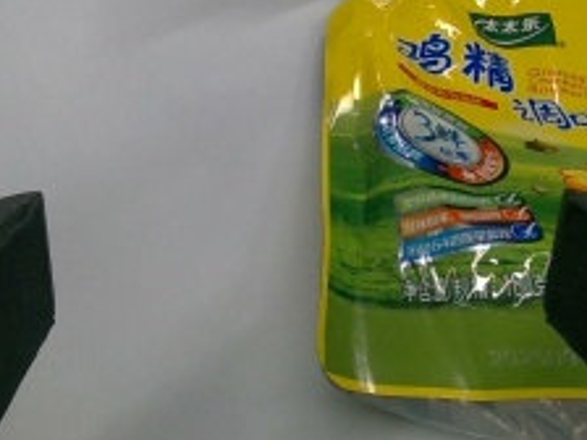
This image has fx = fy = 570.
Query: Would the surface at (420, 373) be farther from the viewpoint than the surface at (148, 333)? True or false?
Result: False.
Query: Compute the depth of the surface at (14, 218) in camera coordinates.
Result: Approximately 0.081 metres.
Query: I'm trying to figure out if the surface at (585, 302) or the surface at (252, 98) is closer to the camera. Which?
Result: The surface at (585, 302).
